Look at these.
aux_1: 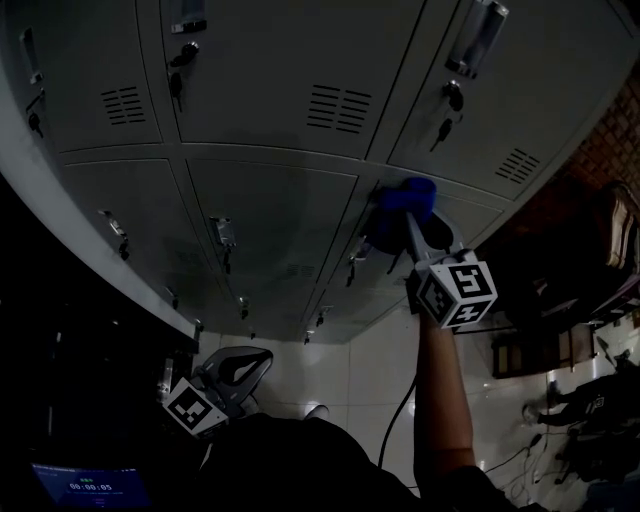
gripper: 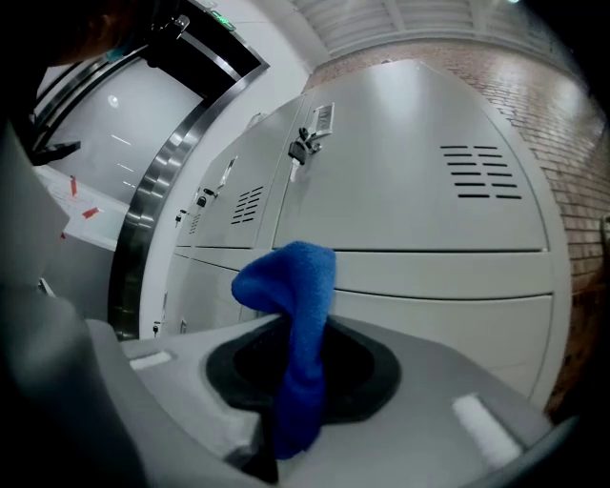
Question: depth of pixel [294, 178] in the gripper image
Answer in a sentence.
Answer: The camera depth at pixel [294, 178] in the gripper image is 18.4 centimeters.

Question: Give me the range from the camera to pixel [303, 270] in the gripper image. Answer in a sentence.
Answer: From where the picture was taken, pixel [303, 270] in the gripper image is about 9.8 centimeters away.

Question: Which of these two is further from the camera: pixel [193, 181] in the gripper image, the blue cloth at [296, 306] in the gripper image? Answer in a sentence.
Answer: Of pixel [193, 181] in the gripper image and the blue cloth at [296, 306] in the gripper image, the camera is farther from pixel [193, 181] in the gripper image.

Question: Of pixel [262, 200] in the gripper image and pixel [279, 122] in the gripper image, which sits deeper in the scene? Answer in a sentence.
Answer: Between pixel [262, 200] in the gripper image and pixel [279, 122] in the gripper image, the more distant from the lens is pixel [279, 122] in the gripper image.

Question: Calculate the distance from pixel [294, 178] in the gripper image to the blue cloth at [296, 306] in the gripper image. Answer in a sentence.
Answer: The actual distance between pixel [294, 178] in the gripper image and the blue cloth at [296, 306] in the gripper image is close to 15.9 centimeters.

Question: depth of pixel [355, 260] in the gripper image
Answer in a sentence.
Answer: The camera is separated from pixel [355, 260] in the gripper image by 11.1 centimeters.

